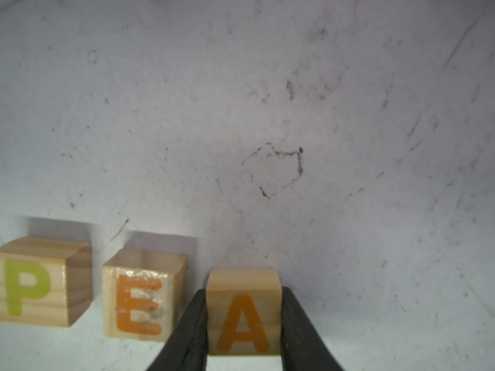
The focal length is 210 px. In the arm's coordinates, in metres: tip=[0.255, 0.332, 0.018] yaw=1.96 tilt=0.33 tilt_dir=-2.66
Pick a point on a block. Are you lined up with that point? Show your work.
Block: at (242, 315)
Going straight down, the gripper lands at: (242, 299)
Offset right in the image ≈ 0.000 m
Offset up in the image ≈ 0.002 m
Image right, in the arm's axes = (cos(yaw), sin(yaw)) = (cos(1.96), sin(1.96)) = (-0.379, 0.925)
Image up, in the arm's axes = (-sin(yaw), cos(yaw)) = (-0.925, -0.379)
Move = offset right · image right + offset up · image up = 0.000 · (-0.379, 0.925) + 0.002 · (-0.925, -0.379) = (-0.002, -0.001) m
Goal = tip + move = (0.255, 0.332) + (-0.002, -0.001) = (0.253, 0.331) m
Length of the move = √((-0.002)² + (-0.001)²) = 0.002 m
Lined up (within 0.02 m)? 0.002 < 0.02, so yes
